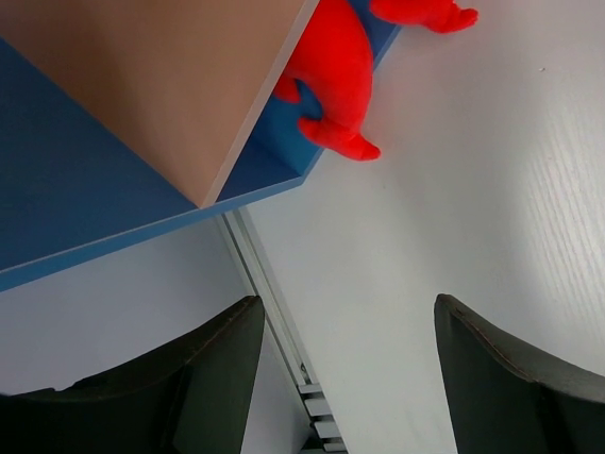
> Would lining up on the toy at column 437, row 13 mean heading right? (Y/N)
Y
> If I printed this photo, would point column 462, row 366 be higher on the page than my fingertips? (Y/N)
N.
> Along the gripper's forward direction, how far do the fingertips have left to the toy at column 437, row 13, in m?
About 0.182 m along the axis.
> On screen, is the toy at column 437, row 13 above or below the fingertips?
In the picture, the toy at column 437, row 13 is above the fingertips.
